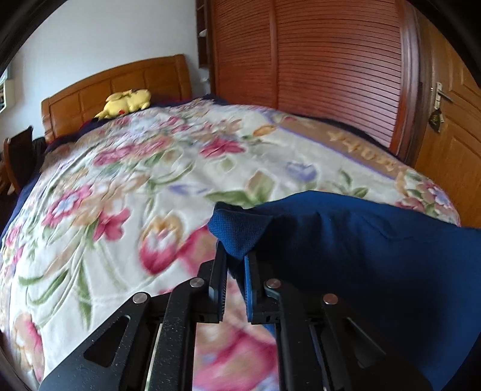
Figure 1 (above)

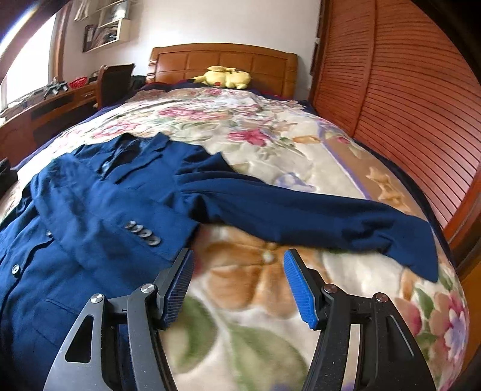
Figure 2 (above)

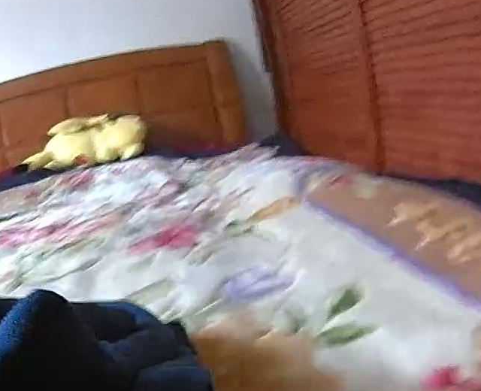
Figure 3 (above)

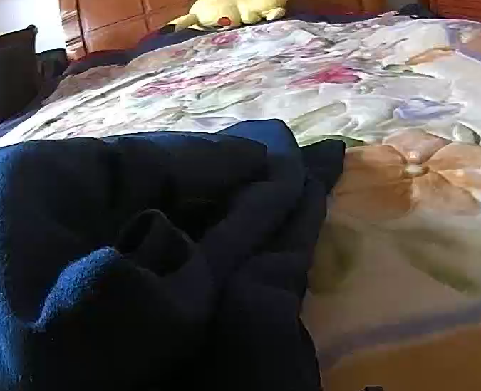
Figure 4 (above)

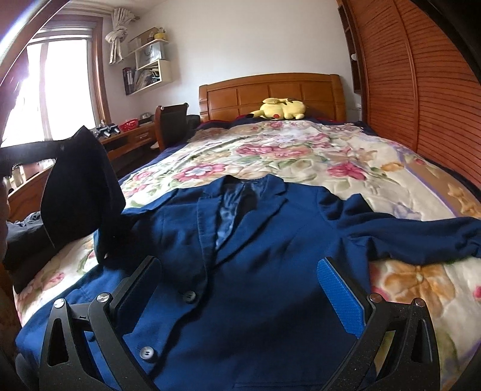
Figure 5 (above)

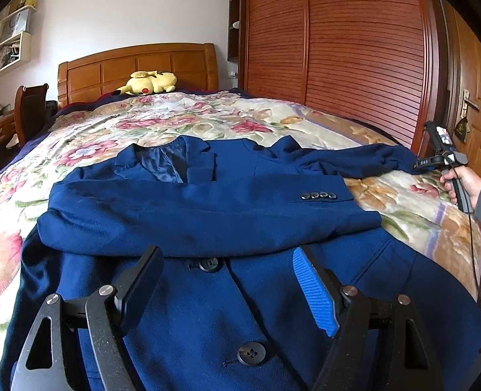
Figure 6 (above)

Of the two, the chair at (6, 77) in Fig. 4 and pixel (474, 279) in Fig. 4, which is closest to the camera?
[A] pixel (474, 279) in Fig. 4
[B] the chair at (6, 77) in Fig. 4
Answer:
[A] pixel (474, 279) in Fig. 4
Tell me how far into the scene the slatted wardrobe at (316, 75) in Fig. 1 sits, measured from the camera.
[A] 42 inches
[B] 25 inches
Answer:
[B] 25 inches
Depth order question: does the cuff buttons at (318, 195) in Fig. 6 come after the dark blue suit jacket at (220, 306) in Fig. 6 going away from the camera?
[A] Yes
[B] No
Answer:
[A] Yes
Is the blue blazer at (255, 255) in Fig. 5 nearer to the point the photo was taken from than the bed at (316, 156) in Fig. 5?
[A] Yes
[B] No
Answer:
[A] Yes
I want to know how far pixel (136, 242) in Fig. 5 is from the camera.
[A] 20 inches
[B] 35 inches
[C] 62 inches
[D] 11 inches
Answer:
[D] 11 inches
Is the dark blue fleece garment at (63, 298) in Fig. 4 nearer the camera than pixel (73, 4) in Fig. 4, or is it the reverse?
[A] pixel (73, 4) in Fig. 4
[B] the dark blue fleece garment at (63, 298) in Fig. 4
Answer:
[B] the dark blue fleece garment at (63, 298) in Fig. 4
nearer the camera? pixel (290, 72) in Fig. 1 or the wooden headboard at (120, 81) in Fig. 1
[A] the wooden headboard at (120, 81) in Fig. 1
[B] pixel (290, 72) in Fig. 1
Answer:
[B] pixel (290, 72) in Fig. 1
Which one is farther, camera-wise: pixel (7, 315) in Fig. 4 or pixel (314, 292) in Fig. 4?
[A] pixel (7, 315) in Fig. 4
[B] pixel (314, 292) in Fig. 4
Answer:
[B] pixel (314, 292) in Fig. 4
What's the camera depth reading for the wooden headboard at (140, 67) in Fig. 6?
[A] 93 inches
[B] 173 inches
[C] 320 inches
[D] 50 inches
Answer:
[D] 50 inches
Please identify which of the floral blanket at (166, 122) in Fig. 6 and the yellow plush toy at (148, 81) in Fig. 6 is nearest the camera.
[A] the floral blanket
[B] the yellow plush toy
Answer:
[A] the floral blanket
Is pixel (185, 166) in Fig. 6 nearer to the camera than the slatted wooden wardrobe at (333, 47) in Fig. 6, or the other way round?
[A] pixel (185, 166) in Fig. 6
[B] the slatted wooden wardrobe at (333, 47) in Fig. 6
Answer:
[A] pixel (185, 166) in Fig. 6
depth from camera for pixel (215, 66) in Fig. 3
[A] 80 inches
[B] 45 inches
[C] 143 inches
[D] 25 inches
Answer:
[A] 80 inches
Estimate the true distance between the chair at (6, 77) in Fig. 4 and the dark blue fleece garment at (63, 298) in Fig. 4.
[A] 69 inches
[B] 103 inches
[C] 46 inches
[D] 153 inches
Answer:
[A] 69 inches
